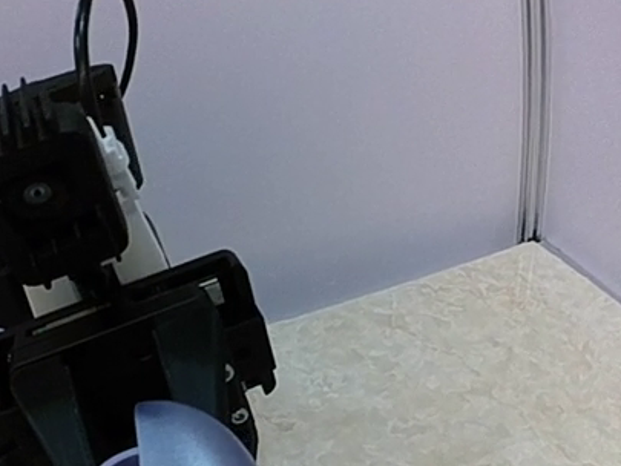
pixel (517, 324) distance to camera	61.3 cm
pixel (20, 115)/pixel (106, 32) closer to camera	pixel (20, 115)
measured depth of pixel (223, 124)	60.7 cm
